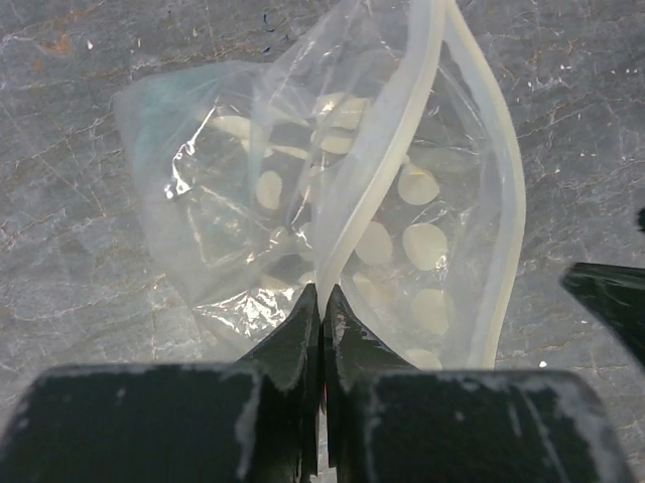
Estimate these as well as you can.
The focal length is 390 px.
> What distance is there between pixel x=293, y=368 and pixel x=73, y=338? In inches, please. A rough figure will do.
12 in.
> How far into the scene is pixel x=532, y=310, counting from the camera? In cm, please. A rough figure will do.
35 cm.
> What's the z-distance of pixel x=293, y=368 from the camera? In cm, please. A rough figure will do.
7 cm.
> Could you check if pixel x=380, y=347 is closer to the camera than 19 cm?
Yes.
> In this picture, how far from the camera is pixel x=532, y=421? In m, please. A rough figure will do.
0.03 m.
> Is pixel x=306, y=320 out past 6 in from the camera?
No.
